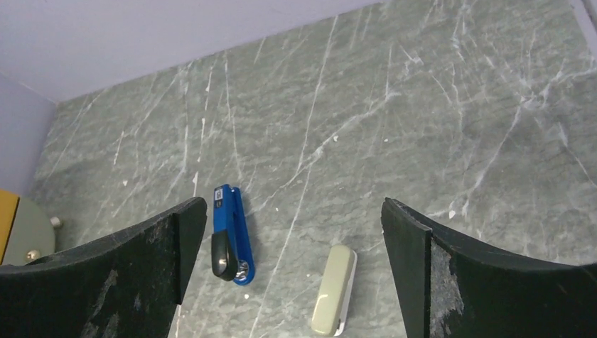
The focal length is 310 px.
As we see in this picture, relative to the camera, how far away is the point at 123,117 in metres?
0.71

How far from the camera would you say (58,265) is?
7.2 centimetres

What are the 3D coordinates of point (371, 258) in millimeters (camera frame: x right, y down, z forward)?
(95, 116, 398)

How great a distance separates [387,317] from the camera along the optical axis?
367 millimetres

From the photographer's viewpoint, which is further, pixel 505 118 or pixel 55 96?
pixel 55 96

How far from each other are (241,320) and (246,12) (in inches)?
20.55

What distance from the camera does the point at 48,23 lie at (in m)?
0.60

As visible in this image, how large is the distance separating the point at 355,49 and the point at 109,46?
52.0 centimetres

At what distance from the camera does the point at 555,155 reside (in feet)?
1.17

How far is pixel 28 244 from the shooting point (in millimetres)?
570

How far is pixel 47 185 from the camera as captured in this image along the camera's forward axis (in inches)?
28.53

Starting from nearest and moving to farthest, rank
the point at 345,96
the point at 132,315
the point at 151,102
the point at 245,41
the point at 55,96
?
1. the point at 132,315
2. the point at 345,96
3. the point at 245,41
4. the point at 151,102
5. the point at 55,96

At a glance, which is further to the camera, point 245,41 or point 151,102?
point 151,102

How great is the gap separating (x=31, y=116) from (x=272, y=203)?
2.475ft

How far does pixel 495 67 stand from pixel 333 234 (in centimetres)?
32.6

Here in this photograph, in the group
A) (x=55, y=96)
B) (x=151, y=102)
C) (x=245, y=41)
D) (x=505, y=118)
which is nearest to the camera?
(x=505, y=118)

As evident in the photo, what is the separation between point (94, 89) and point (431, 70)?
2.620ft

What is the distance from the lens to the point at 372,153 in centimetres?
44.7

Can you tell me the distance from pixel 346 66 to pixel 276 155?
0.19 m

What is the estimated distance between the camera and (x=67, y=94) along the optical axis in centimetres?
81.6

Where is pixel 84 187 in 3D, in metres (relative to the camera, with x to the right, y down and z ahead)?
(-0.462, 0.039, 0.672)

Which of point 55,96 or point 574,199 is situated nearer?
point 574,199

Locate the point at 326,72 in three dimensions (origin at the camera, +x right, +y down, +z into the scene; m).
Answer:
(0.049, -0.167, 0.530)
